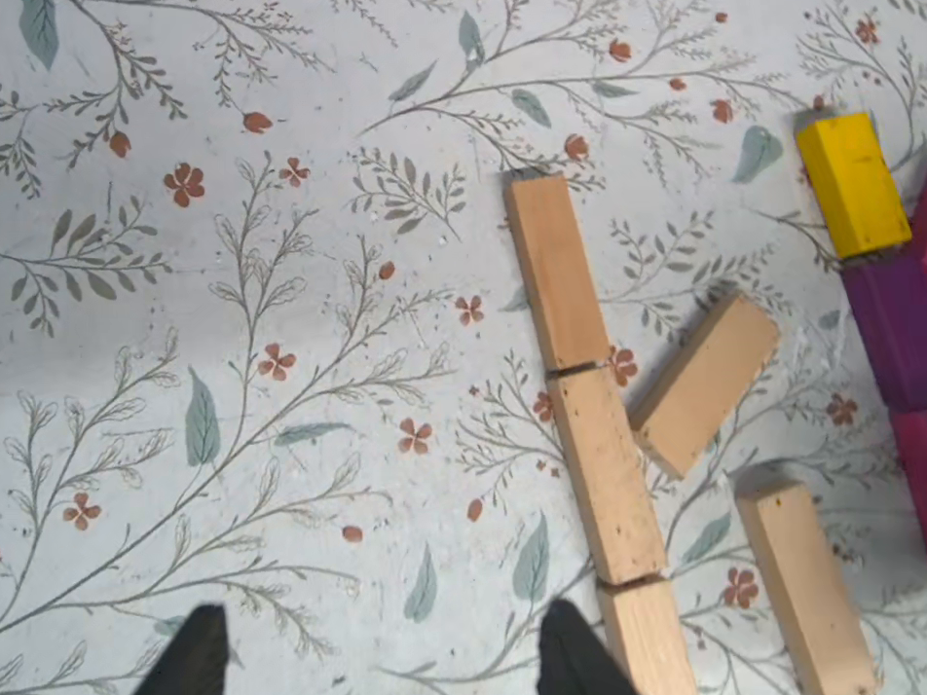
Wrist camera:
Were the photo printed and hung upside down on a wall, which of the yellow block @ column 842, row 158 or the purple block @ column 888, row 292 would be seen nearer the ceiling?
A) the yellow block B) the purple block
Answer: B
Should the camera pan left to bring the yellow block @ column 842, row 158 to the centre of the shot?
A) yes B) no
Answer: B
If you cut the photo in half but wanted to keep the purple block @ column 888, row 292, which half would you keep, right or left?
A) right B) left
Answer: A
